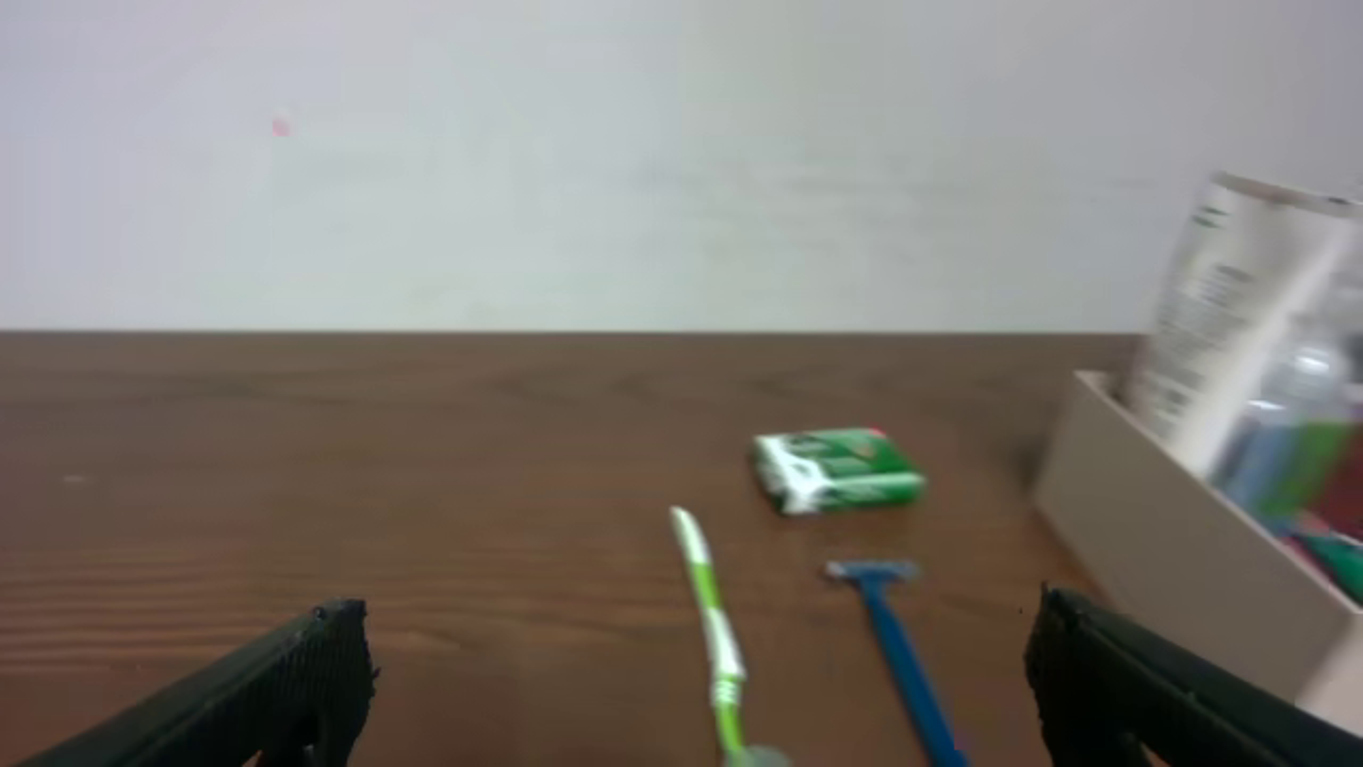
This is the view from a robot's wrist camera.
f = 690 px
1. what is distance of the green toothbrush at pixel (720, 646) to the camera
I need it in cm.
Estimated at 30.9 centimeters.
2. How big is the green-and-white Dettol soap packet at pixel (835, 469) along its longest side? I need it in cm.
It comes to about 9.2 centimeters.
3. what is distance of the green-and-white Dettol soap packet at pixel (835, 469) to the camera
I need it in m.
Looks like 0.408 meters.
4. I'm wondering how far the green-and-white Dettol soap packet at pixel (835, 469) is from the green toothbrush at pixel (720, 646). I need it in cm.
Approximately 14.0 centimeters.
